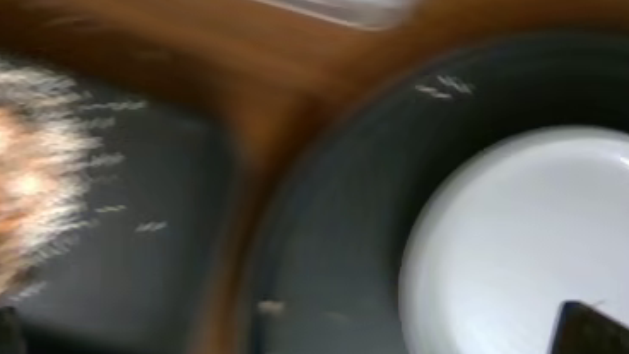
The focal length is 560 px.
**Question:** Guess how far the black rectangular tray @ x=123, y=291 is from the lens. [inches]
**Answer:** Somewhere near 13 in.

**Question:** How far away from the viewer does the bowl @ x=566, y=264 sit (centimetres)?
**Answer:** Somewhere near 33 cm.

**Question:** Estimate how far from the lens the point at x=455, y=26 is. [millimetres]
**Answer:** Estimated at 319 mm.

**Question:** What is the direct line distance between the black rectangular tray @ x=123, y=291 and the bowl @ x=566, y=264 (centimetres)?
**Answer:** Looks like 26 cm.

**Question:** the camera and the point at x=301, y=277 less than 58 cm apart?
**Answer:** Yep.

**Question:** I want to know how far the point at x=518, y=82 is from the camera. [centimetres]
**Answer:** About 32 cm from the camera.

